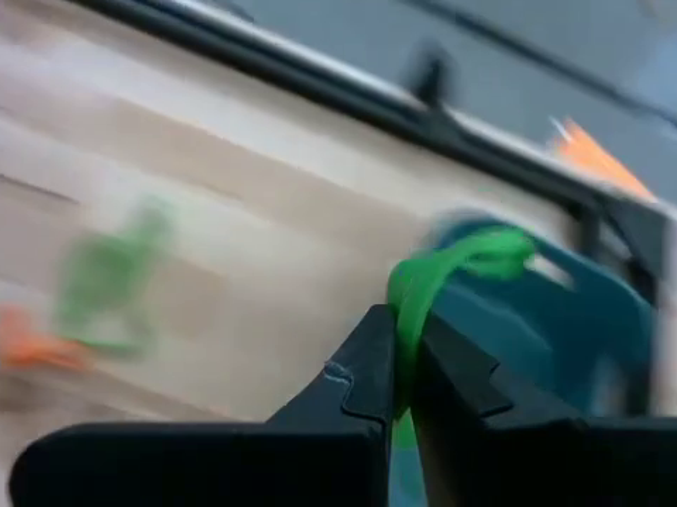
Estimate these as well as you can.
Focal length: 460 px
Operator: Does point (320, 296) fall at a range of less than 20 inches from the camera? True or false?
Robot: true
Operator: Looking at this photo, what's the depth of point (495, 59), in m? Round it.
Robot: ~1.51 metres
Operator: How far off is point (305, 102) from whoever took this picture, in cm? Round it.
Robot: ~33 centimetres
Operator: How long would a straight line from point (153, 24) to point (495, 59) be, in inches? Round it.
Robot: ~57 inches
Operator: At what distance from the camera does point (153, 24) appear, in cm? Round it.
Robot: ~31 centimetres
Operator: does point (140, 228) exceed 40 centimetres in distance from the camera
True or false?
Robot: false
